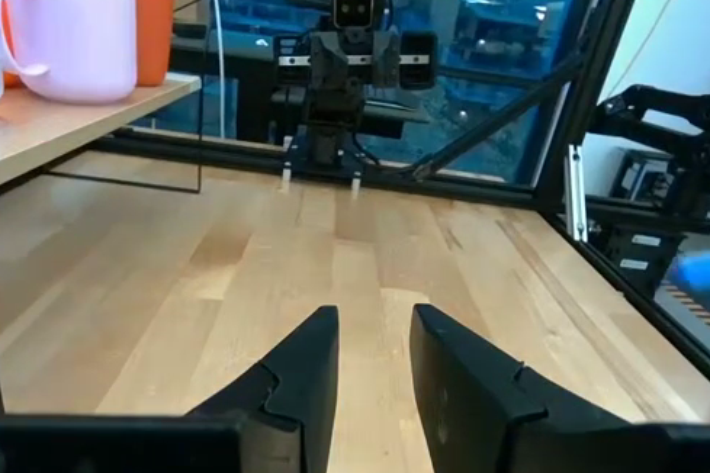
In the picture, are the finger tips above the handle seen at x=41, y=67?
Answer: no
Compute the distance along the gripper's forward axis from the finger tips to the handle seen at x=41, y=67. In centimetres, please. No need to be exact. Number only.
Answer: 26
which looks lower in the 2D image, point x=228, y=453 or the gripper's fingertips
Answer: point x=228, y=453
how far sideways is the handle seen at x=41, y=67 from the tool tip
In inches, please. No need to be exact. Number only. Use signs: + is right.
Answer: -9
